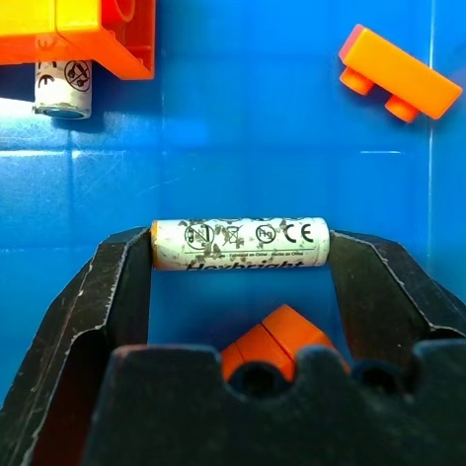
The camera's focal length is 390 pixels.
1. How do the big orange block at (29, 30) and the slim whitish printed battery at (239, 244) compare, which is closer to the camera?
The big orange block.
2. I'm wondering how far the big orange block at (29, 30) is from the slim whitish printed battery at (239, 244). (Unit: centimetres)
6.8 centimetres.
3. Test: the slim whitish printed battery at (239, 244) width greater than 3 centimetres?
Nope.
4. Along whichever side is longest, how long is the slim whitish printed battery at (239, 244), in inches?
1.9 inches.
